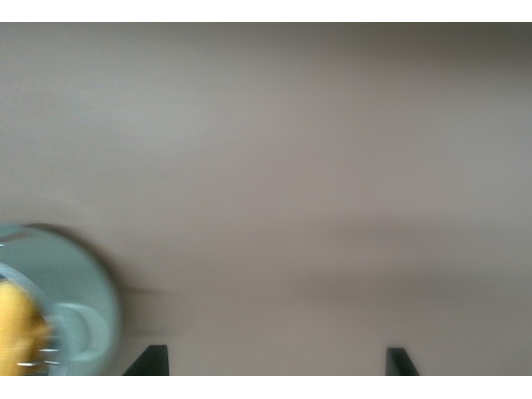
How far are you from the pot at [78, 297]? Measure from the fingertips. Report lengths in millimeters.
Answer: approximately 398 millimeters
